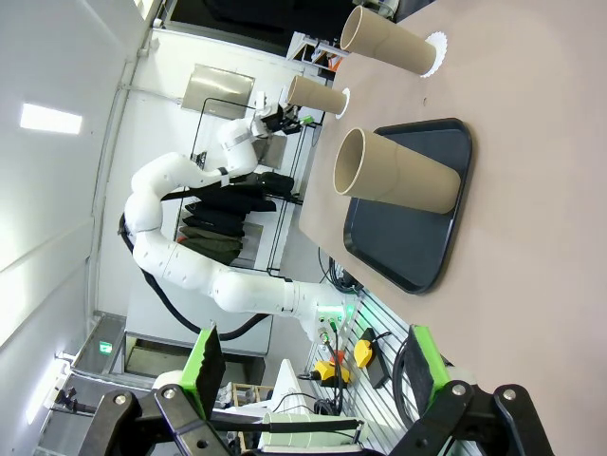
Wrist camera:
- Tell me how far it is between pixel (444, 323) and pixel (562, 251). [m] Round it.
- 0.19 metres
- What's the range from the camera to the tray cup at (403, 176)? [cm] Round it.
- 40 centimetres
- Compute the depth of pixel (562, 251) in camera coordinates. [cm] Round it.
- 27 centimetres
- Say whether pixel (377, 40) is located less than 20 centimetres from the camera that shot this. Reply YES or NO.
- NO
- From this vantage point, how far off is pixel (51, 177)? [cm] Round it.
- 260 centimetres
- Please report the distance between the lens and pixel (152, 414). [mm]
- 101 millimetres
